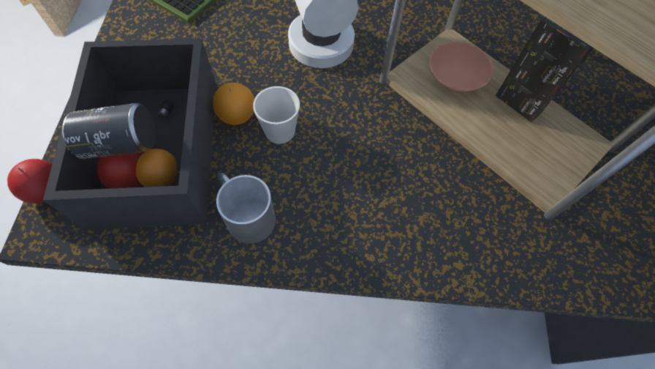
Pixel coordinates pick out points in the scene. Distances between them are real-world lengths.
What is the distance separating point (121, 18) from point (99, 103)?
28.3 cm

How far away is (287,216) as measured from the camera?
72.0 centimetres

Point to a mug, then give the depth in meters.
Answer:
(245, 207), 0.721 meters

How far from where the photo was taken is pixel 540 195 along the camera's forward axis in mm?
733

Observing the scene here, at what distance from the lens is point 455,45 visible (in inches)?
33.57

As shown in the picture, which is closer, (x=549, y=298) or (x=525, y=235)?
(x=549, y=298)

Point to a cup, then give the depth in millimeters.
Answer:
(277, 110), 786 millimeters

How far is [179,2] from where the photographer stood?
36.31 inches

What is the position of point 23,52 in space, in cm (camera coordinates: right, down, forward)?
(-126.5, -55.0, 175.2)

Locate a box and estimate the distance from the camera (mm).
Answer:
(542, 69), 712 mm

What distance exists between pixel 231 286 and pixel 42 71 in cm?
121.6

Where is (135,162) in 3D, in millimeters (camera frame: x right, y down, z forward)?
(-311, -36, 681)

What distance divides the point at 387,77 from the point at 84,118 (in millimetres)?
540

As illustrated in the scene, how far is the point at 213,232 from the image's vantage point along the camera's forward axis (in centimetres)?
70.4

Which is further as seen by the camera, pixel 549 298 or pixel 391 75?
pixel 391 75

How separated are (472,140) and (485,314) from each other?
76.8 cm

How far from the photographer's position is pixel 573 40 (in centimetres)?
64.2

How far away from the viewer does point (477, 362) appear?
1.263m

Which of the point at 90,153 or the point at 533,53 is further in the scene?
the point at 533,53

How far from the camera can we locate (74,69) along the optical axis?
5.635ft

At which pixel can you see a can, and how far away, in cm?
[109,131], 61.0 cm
